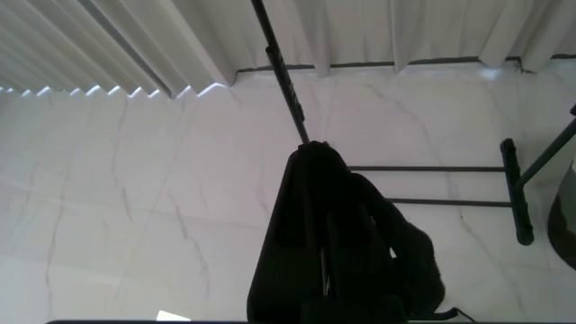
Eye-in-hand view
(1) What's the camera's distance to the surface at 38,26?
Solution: 155 centimetres
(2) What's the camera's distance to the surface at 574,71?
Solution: 122 centimetres
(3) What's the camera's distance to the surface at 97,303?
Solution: 127 centimetres
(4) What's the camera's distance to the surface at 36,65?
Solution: 190 centimetres
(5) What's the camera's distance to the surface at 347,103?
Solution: 145 centimetres
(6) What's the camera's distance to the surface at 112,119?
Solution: 184 centimetres
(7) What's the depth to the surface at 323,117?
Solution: 145 centimetres
